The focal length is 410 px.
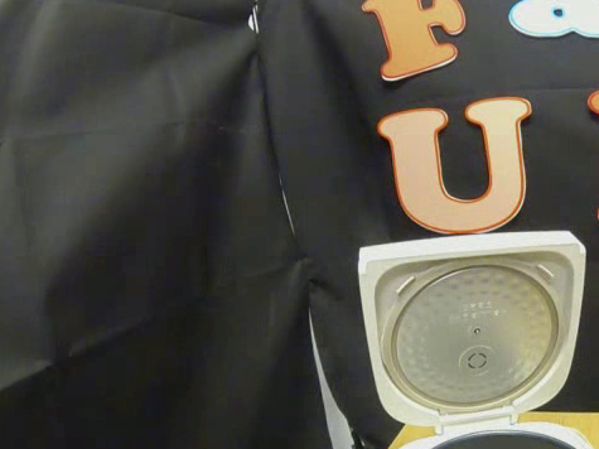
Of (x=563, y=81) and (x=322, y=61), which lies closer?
(x=563, y=81)

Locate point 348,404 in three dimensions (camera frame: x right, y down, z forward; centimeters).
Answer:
(12.1, 56.9, 102.3)

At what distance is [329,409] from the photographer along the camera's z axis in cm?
107.1

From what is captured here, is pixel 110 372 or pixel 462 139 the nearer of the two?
pixel 110 372

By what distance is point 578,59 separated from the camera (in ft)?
1.953

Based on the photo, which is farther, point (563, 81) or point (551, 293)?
point (563, 81)

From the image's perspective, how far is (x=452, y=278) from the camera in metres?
0.374

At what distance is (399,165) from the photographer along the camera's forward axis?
34.67 inches

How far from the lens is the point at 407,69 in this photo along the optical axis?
849 millimetres

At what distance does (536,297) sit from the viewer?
355mm

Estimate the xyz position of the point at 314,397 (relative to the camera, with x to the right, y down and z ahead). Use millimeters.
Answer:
(24, 533, 1012)

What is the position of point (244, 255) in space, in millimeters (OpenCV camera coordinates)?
(-127, 75, 916)

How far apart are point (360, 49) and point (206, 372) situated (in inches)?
35.54

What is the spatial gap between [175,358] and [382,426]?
0.666 m

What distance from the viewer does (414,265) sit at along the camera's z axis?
38.0 centimetres

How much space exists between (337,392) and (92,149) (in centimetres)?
92.3

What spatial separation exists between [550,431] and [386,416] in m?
0.733

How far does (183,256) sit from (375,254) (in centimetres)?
48.8

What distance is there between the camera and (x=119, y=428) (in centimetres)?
55.5

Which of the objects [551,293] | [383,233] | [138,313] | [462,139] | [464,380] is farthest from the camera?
[383,233]

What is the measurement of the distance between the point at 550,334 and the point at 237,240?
68.8cm

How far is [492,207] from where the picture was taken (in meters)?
0.733

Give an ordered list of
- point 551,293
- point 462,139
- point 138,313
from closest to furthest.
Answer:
point 551,293 < point 138,313 < point 462,139
